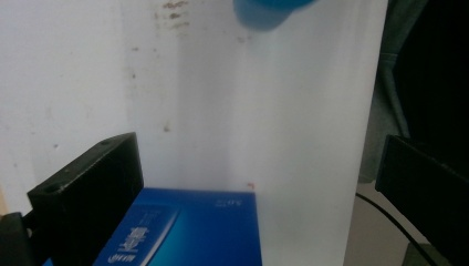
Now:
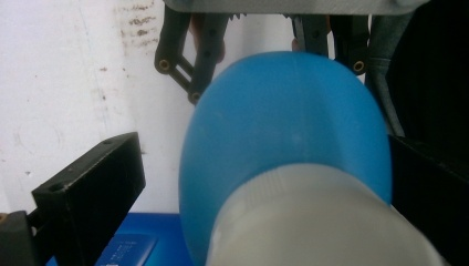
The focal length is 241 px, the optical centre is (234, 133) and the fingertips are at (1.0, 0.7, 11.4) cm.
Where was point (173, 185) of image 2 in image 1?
[196, 162]
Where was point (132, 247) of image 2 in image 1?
[157, 216]
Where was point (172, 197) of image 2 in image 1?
[194, 174]
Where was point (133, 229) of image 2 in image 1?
[156, 201]
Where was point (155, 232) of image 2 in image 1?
[178, 204]
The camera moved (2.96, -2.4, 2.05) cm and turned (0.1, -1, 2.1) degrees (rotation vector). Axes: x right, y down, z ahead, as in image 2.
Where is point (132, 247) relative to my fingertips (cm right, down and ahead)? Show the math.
In image 1: (157, 216)
Lens distortion: small
Corrected for the turn = (157, 216) rotated by (-0.1, 1, -2.1) degrees = (165, 219)
Disparity in x = 165 − 132 = 33 px
Pixels from centre = 165 − 234 = -69 px
Depth = (focal length × move right − pixels from centre × move ahead) / disparity = (241 × 2.96 − (-69) × 2.05) / 33 = (713.36 − (-141.45)) / 33 = 854.81 / 33 = 25.9 cm
Right of the camera ≈ -11.1 cm
Down from the camera ≈ 12.4 cm
From the fingertips = (right, down, depth) − fingertips = (-11.1, 12.4, 25.9) − (1.0, 0.7, 11.4) = (-12.1, 11.7, 14.5) cm
Would closing now pinch that exact spot? no
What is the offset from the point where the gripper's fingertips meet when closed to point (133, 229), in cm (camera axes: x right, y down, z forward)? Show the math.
In image 1: (156, 201)
Lens distortion: small
Corrected for the turn = (156, 201) rotated by (-0.1, 1, -2.1) degrees = (163, 204)
Disparity in x = 163 − 133 = 30 px
Pixels from centre = 163 − 234 = -71 px
Depth = (focal length × move right − pixels from centre × move ahead) / disparity = (241 × 2.96 − (-71) × 2.05) / 30 = (713.36 − (-145.55)) / 30 = 858.91 / 30 = 28.6 cm
Right of the camera ≈ -12.2 cm
Down from the camera ≈ 11.6 cm
From the fingertips = (right, down, depth) − fingertips = (-12.2, 11.6, 28.6) − (1.0, 0.7, 11.4) = (-13.2, 10.9, 17.2) cm
Would closing now pinch that exact spot? no
